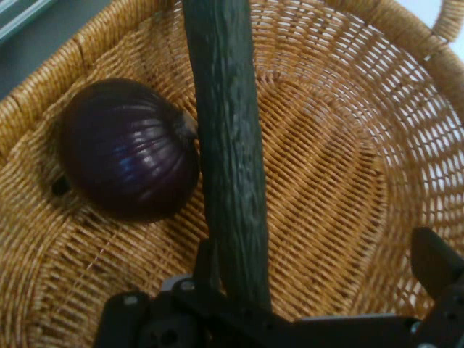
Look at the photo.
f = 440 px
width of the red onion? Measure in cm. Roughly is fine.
Just about 8 centimetres.

